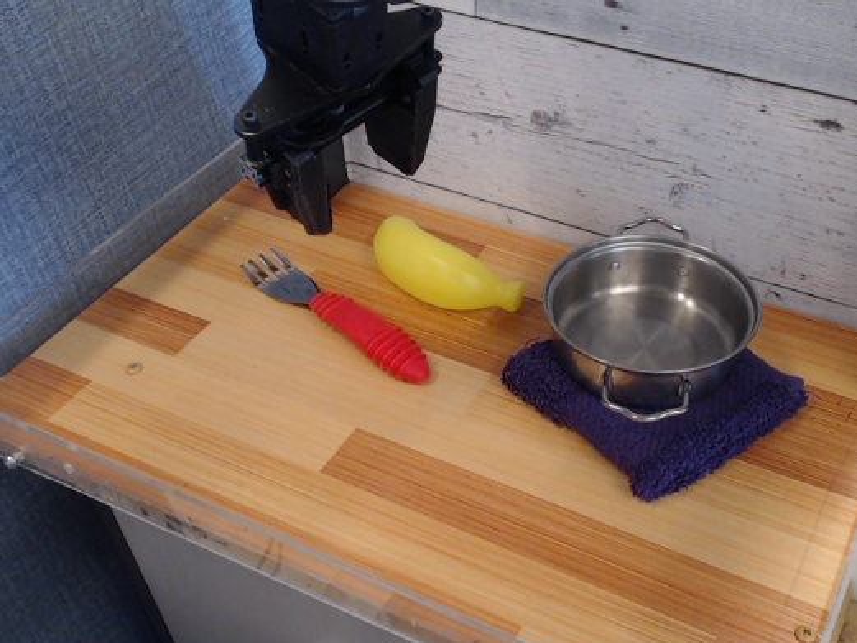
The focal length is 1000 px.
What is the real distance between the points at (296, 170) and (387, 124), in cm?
7.1
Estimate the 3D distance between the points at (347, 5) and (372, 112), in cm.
7.2
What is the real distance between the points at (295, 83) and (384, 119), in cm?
6.3
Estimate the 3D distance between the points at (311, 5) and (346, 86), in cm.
3.3
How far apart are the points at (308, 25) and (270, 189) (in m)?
0.077
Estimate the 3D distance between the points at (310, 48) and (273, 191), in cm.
6.9
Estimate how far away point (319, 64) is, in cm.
36.4
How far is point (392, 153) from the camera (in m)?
0.443
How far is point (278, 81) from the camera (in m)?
0.372
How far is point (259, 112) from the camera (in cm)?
36.2
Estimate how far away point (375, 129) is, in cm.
44.0
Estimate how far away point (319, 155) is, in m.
0.379
